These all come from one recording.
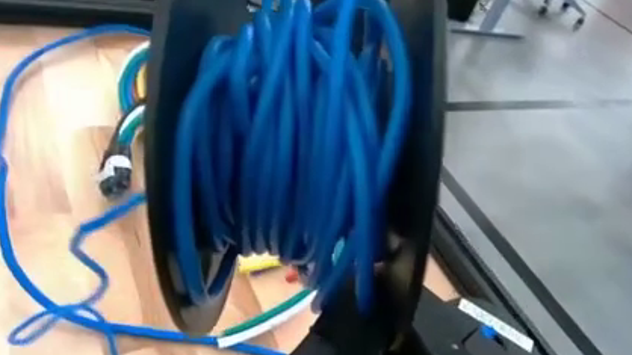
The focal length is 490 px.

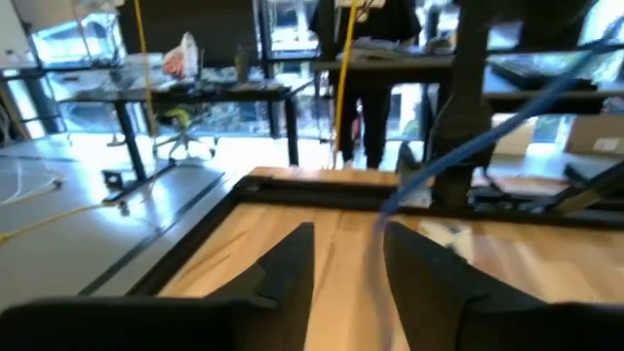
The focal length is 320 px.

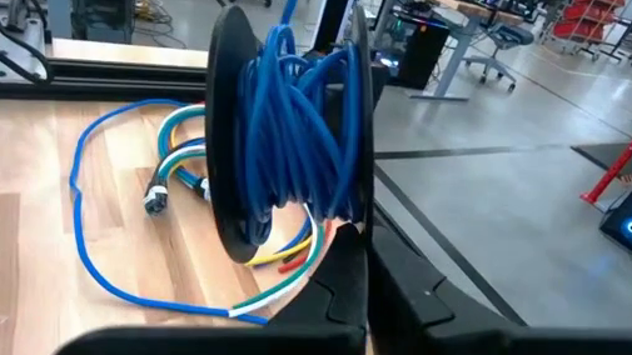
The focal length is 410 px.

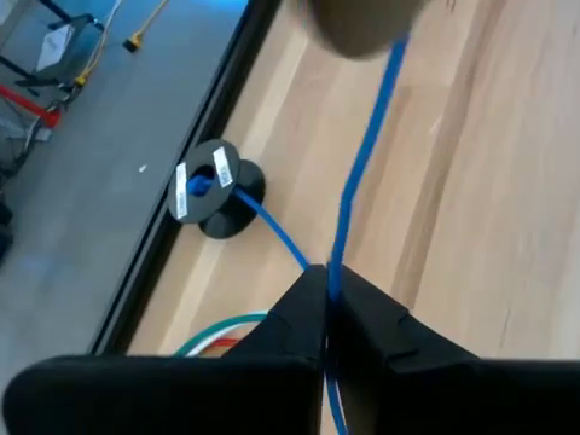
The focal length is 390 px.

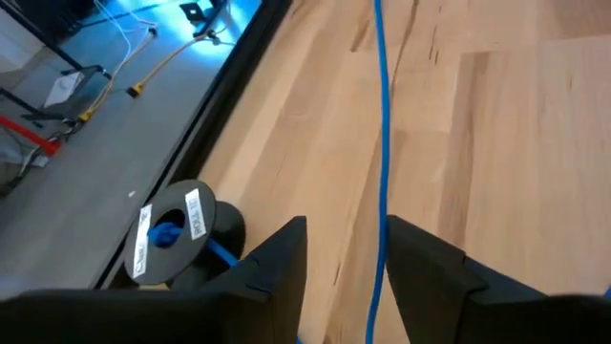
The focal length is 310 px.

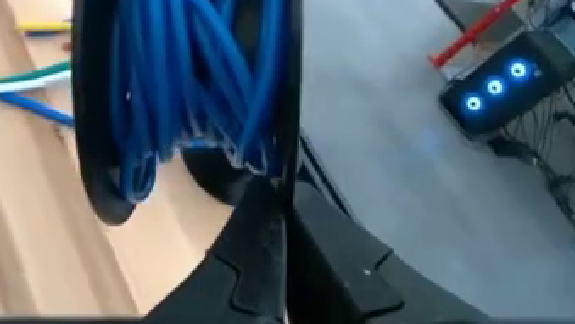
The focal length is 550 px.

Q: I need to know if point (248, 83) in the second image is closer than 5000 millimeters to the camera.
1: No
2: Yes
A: 2
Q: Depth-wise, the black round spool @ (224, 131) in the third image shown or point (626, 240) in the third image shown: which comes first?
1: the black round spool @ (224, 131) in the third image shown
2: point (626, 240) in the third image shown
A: 1
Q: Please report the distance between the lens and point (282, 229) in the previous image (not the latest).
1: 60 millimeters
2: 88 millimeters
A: 2
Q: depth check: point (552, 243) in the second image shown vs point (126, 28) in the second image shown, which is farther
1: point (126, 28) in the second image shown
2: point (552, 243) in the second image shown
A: 1
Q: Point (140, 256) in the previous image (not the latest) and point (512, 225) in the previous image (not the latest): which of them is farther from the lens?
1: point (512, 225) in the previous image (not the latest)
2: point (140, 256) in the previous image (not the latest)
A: 2
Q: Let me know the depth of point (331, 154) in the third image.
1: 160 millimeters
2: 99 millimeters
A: 2
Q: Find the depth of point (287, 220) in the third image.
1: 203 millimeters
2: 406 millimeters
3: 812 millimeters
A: 2
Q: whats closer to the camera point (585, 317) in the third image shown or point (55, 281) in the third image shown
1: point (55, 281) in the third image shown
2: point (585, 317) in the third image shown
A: 1
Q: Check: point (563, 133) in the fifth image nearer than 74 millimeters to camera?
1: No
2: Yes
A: 1
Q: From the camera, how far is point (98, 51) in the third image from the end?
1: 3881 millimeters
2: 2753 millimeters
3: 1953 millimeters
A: 2
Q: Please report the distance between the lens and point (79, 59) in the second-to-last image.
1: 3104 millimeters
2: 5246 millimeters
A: 1
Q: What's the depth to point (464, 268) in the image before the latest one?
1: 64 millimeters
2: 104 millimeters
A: 1
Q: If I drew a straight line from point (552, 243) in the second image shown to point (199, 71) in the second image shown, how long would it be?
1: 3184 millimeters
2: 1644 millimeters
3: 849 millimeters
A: 1
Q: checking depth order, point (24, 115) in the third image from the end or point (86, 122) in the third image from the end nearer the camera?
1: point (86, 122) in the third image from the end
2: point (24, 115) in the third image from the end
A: 1
